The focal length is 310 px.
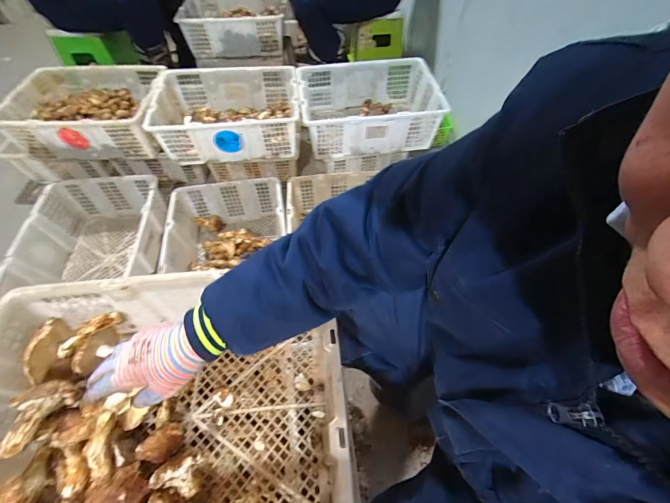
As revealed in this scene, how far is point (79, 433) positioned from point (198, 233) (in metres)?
0.746

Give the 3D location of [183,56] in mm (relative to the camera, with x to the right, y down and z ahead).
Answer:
(-806, -1037, 1667)

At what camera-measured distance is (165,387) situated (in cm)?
36.3

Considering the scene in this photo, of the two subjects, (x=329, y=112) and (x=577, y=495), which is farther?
(x=329, y=112)

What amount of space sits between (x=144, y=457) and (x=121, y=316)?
218mm

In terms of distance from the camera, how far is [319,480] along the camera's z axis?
1.540 ft

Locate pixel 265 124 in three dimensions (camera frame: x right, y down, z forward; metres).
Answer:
(-0.214, -0.390, 0.964)

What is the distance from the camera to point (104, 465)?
416mm

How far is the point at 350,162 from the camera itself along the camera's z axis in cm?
111.1

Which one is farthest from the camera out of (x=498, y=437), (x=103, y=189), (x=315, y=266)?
(x=103, y=189)

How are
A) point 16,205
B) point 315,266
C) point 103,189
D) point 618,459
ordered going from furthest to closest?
point 16,205, point 103,189, point 315,266, point 618,459

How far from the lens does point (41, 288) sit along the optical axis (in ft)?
1.511

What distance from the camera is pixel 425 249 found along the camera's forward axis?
0.947ft

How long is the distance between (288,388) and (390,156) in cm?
86.6

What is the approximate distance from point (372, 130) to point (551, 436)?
946 millimetres

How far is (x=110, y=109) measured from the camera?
1.097 meters

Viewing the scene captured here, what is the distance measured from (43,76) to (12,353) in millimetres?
1192

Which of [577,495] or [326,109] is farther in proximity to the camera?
[326,109]

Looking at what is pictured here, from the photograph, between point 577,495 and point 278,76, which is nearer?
point 577,495

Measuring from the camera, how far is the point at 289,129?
3.292 feet

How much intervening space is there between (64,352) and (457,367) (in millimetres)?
564

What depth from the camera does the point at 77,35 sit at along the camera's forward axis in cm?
132.3

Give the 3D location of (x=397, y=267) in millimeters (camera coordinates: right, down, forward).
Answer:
(67, 17, 332)
